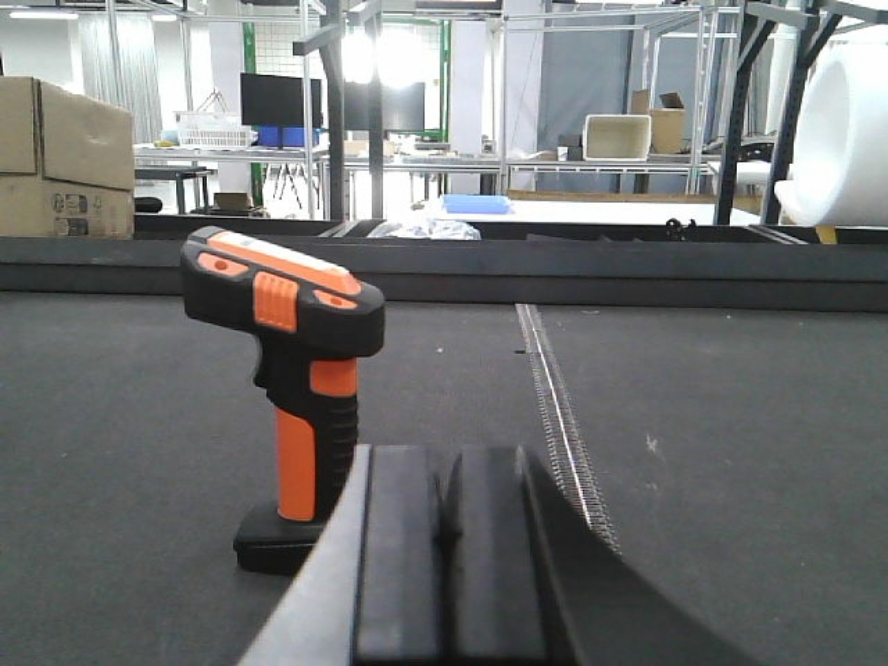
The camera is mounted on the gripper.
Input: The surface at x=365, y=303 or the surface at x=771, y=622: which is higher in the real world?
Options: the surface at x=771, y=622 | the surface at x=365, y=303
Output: the surface at x=365, y=303
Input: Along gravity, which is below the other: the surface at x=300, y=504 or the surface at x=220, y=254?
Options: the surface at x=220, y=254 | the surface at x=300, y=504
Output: the surface at x=300, y=504
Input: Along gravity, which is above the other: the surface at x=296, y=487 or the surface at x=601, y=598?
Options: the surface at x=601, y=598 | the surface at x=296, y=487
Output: the surface at x=601, y=598
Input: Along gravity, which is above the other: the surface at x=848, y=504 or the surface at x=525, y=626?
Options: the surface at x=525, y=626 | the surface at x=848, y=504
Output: the surface at x=525, y=626
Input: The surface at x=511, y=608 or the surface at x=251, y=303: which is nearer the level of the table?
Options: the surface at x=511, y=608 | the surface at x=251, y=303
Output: the surface at x=251, y=303
